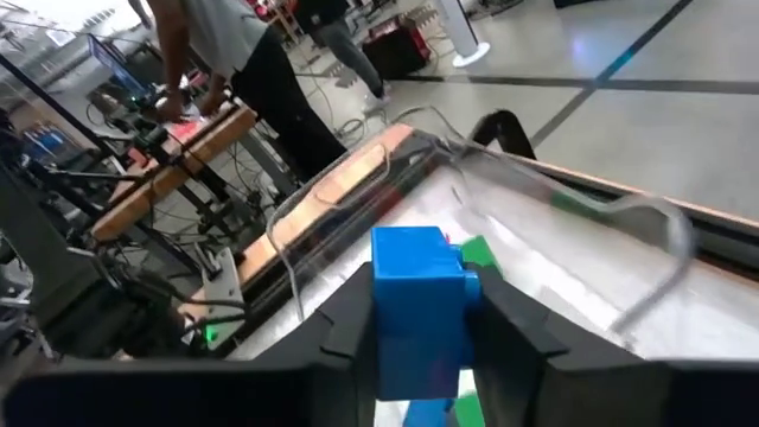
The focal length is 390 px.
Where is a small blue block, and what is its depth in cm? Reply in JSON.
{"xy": [422, 297], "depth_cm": 8.1}
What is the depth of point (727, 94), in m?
1.49
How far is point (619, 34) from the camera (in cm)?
224.5
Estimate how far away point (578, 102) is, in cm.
199.1
